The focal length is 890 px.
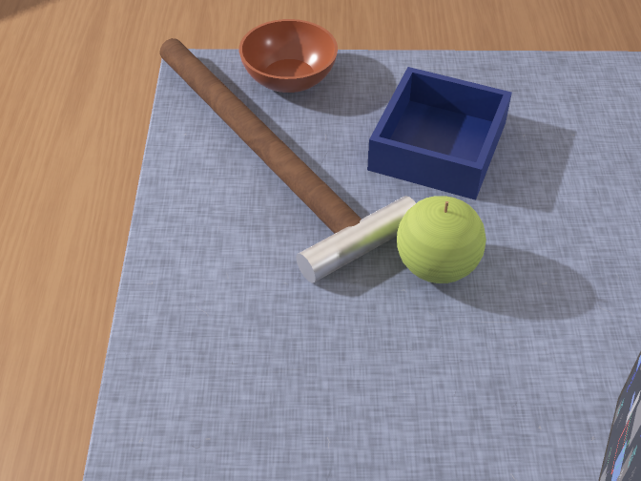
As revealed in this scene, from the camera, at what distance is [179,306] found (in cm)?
70.7

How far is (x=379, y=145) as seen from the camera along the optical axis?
0.782 meters

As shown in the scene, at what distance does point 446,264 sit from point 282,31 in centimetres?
34.9

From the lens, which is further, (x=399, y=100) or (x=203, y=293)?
(x=399, y=100)

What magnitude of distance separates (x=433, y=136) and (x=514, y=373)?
0.263m

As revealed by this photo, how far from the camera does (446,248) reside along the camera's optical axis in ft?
2.220

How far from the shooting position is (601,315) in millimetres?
702

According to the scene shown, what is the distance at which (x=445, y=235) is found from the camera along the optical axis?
677mm

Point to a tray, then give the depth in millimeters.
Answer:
[439,128], 844 millimeters

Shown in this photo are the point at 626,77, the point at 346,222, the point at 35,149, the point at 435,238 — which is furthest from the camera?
the point at 35,149

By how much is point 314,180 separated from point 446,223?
0.138m

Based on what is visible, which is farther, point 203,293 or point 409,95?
point 409,95

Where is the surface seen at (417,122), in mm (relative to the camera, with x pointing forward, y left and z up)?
(849, -92, 112)

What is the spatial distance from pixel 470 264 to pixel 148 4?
1.689 meters

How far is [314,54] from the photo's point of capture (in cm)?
90.4

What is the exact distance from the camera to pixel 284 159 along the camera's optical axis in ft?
2.567

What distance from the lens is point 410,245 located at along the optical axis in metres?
0.689

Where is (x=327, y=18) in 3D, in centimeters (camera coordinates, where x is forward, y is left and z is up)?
(214.4, -1.7, 53.3)

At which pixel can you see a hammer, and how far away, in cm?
(293, 174), 77.3 cm

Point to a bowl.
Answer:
[288, 54]
